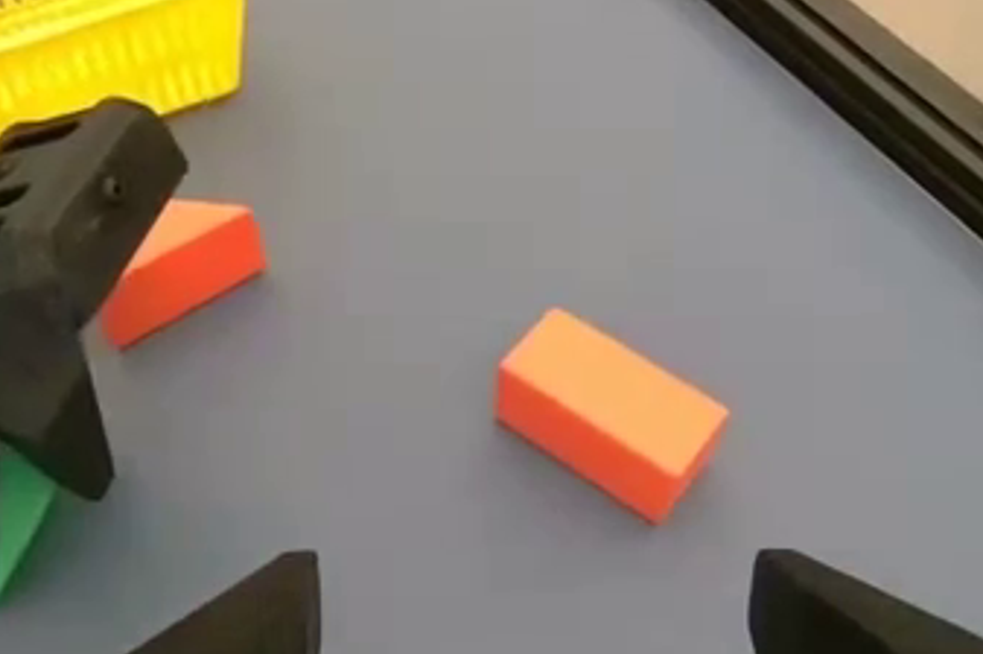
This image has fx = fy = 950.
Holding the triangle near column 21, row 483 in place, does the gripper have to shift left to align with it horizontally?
yes
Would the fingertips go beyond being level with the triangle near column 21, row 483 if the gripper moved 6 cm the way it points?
no
